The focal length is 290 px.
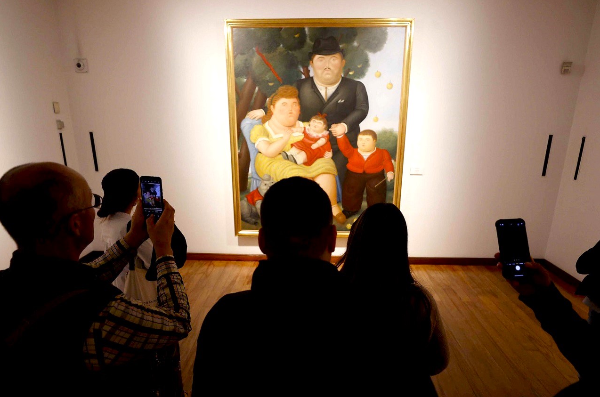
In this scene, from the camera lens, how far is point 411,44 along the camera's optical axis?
2.60m

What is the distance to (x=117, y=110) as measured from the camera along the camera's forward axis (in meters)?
2.86

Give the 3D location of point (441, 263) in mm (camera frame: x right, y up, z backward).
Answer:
(1544, -717, -3224)

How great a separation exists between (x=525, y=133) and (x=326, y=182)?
194 cm

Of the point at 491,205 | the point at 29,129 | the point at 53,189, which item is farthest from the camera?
the point at 491,205

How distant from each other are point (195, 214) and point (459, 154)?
2.77 metres

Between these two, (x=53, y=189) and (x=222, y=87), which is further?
(x=222, y=87)

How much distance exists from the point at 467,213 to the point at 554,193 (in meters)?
0.84

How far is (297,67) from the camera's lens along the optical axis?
2678 mm

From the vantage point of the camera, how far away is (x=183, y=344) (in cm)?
208

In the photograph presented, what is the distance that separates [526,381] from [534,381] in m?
0.04

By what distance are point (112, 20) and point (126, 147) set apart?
44.9 inches

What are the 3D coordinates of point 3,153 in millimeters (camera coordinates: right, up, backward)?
(-2300, 351, -2251)

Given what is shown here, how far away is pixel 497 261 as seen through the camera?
1184 millimetres

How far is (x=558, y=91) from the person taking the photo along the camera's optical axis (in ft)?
8.88

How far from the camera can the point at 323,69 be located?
8.76 feet

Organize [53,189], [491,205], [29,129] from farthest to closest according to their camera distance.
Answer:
[491,205] → [29,129] → [53,189]

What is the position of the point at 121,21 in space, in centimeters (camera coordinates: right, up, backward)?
(-162, 160, -265)

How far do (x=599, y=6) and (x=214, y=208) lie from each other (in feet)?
12.8

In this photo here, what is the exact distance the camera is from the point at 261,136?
2.85 m

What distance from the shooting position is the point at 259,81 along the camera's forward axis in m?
2.71

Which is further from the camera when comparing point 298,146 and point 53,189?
point 298,146
